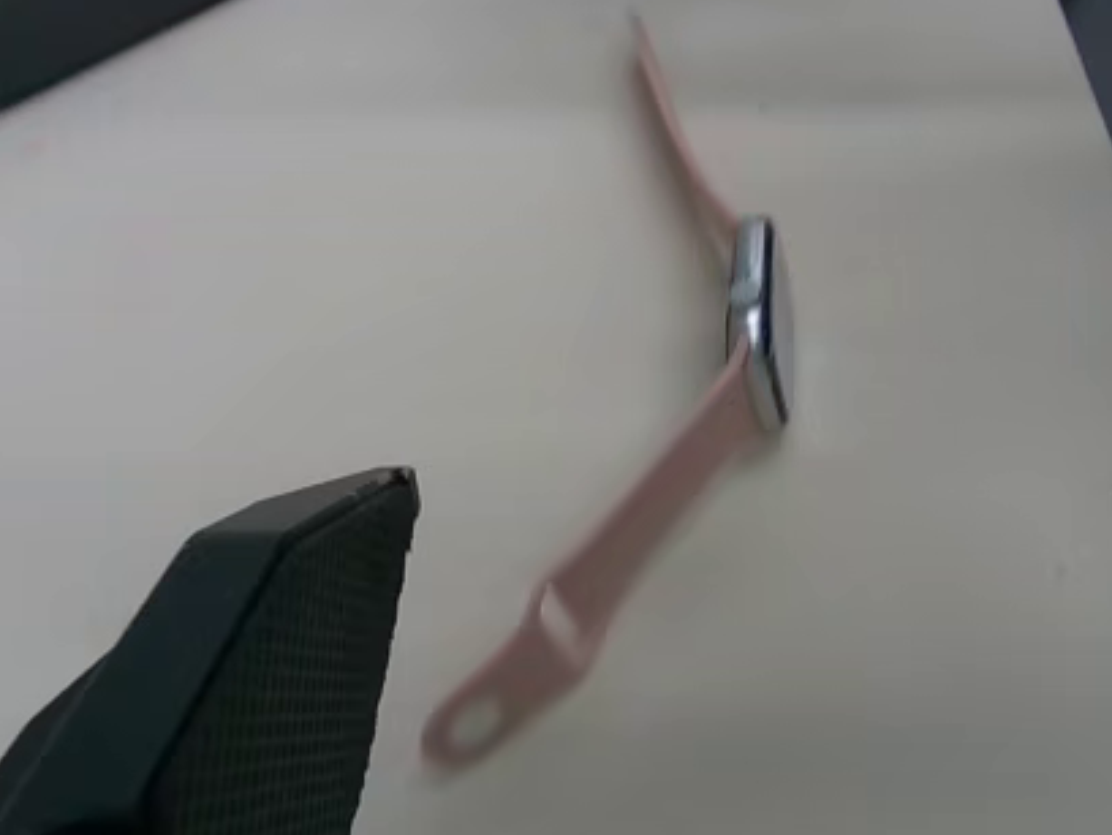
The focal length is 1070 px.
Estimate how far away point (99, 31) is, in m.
0.32
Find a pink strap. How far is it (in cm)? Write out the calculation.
Pixel: (545, 659)
Edge pixels: (447, 768), (749, 400)
Size in pixels = √((749 − 447)² + (768 − 400)²) = 476 px
Real size ≈ 9.1 cm
Depth = focal length × real size / size in pixels = 1070 × 9.1 / 476 = 20.5 cm
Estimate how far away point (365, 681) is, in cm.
8.7
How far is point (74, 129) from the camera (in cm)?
29.8
